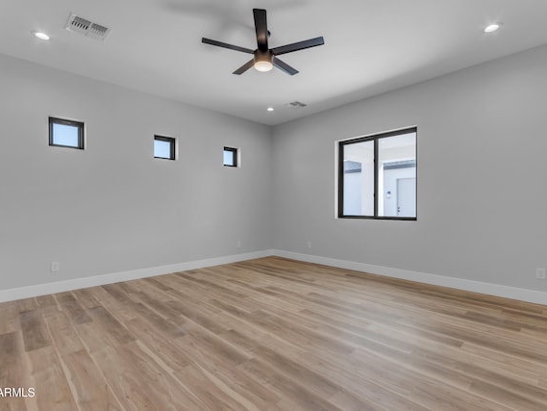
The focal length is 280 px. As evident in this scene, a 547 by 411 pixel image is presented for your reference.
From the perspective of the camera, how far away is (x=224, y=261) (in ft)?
18.6

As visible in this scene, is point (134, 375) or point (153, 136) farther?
point (153, 136)

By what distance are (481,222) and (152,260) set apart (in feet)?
16.5

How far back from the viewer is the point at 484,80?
12.0 ft

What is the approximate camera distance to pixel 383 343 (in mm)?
2340

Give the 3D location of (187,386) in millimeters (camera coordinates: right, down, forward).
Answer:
(-555, 1173, 1792)

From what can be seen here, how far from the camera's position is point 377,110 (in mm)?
4767

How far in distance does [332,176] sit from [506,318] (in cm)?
339

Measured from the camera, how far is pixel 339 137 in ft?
17.5

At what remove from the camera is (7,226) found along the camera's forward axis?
11.4 ft

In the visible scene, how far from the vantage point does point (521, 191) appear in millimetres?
3397

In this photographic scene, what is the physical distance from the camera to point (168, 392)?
1.73 meters

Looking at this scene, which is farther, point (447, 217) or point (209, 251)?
point (209, 251)

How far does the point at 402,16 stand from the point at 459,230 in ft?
9.26

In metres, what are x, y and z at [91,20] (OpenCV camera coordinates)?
(-1.86, -1.89, 2.82)

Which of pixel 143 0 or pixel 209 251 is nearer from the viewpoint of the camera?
pixel 143 0

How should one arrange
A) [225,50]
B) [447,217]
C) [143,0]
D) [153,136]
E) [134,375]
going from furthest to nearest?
[153,136] > [447,217] > [225,50] > [143,0] > [134,375]

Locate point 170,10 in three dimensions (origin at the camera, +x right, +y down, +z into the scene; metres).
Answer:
(-0.99, -1.89, 2.67)

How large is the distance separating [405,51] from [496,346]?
326cm

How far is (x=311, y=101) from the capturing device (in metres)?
5.09

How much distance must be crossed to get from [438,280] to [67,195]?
5477mm

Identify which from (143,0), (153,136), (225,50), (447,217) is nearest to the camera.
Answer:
(143,0)

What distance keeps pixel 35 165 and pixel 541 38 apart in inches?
252
